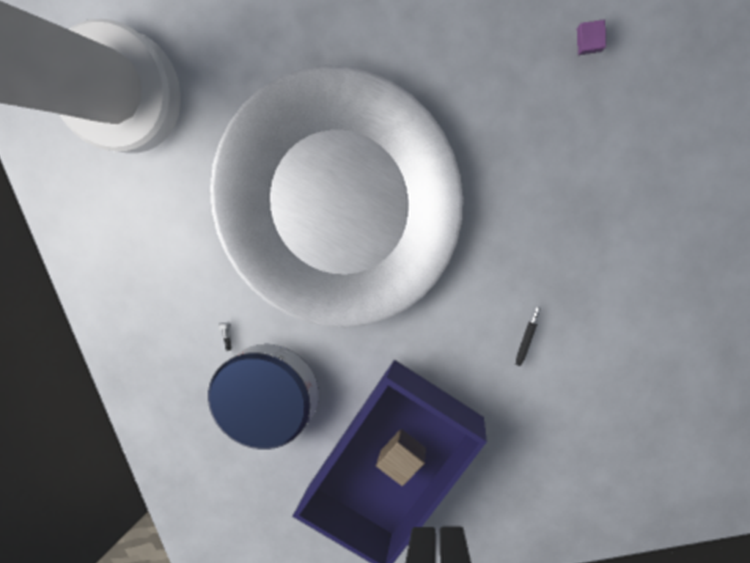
Need to know: does aligning with the plug at (527,338) require a leftward move of the jaws? no
Is the block at (591,36) on the gripper's right or left side? right
How far must you still advance to be level with the plate at (337,195)? (Unit: m) Just the number. 0.302
Relative to the hand, does the tray at (371,496) fall on the left or right? left
Along the direction of approach, how far does the can at (263,397) lie ahead of the tips? (Unit: m) Just the number. 0.270
How far is the bolt at (225,335) displaced sideways from the gripper fingers? (Unit: m) Just the number. Count right as positive. -0.175
to point at the plate at (337,195) how must the gripper move in left right and up down
(Unit: m) Just the number. Use signs: + is right and down. [-0.076, -0.089]
What does the arm have to do, in the gripper's frame, to bring its fingertips to pixel (297,228)? (Unit: m) Just the number. Count right and down and forward as positive. [-0.109, -0.064, +0.303]
